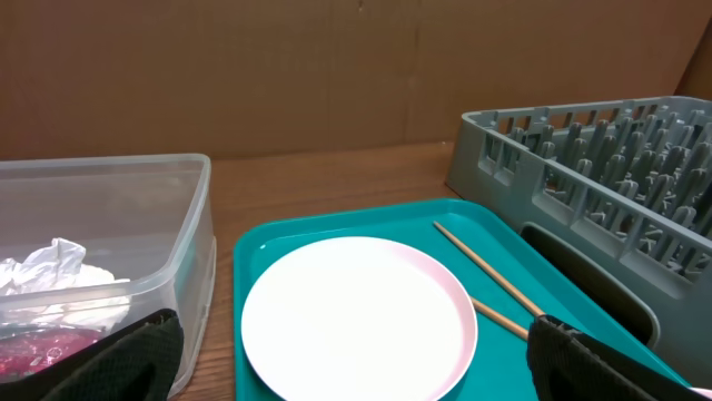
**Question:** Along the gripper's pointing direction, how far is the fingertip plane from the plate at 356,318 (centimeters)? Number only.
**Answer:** 16.0

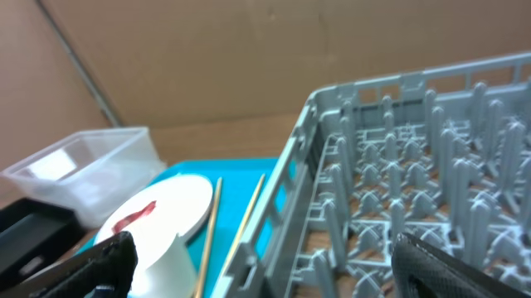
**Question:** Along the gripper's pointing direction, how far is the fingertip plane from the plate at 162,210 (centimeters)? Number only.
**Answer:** 27.5

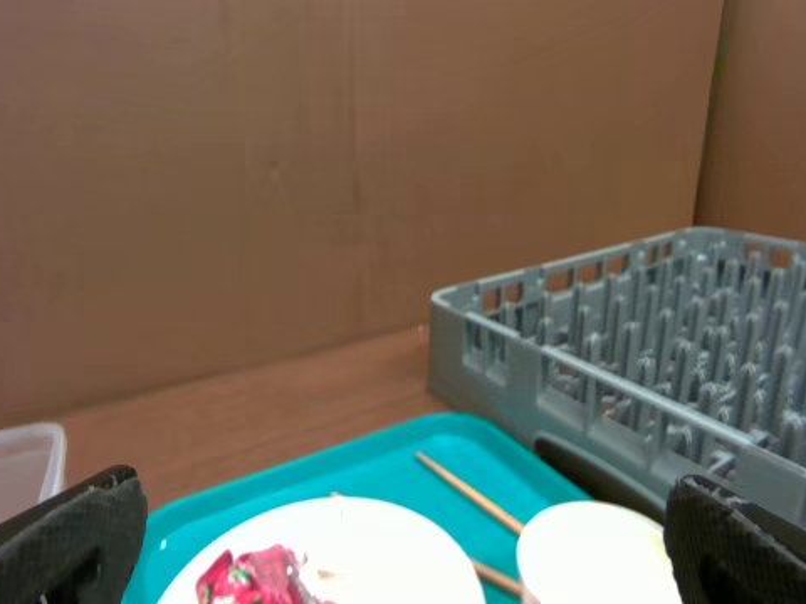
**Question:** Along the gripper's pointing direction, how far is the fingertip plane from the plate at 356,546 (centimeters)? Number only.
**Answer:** 18.5

